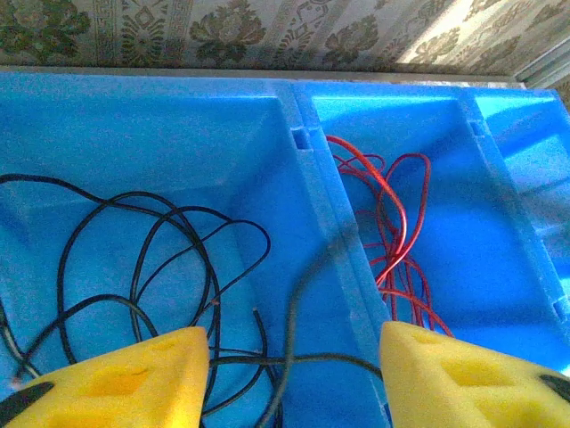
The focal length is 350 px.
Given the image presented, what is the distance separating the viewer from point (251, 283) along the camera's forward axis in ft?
0.824

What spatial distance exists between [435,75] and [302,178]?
0.426 m

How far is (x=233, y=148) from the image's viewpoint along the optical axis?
212 millimetres

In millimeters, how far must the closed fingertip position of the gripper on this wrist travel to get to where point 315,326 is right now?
94

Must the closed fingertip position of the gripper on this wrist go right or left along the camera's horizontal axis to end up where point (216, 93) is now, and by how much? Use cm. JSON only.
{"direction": "left", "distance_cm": 3.6}

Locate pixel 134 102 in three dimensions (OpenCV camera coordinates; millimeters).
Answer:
(-66, -49, 149)

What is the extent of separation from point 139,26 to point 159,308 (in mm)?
211

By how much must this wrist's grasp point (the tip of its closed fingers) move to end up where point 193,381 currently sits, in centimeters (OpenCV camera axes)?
(-2.4, 0.5, -1.2)

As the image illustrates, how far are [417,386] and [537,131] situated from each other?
376 mm

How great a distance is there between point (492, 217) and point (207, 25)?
268 millimetres

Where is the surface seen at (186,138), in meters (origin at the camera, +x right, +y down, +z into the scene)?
(-0.055, -0.041, 0.188)

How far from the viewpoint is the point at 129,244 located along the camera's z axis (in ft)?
0.748

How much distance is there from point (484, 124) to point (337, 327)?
19.7cm

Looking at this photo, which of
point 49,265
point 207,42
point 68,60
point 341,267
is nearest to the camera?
point 341,267

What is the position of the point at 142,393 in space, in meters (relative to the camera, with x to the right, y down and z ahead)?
(-0.026, 0.032, 0.061)

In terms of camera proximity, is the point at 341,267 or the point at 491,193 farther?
the point at 491,193

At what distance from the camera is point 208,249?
0.250m

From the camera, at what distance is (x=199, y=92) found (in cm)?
16.1

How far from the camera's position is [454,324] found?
11.33 inches

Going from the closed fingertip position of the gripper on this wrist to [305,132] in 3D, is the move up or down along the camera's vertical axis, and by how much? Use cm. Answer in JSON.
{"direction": "up", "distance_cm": 7.7}

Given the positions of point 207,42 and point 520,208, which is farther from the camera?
point 207,42

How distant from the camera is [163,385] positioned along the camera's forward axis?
0.065 m

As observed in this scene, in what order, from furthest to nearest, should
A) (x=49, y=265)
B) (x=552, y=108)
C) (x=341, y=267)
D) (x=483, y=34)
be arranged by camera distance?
(x=483, y=34), (x=552, y=108), (x=49, y=265), (x=341, y=267)

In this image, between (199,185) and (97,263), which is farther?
(199,185)

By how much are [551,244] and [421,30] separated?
0.887ft

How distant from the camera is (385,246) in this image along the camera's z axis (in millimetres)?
313

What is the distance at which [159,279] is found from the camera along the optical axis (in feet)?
0.753
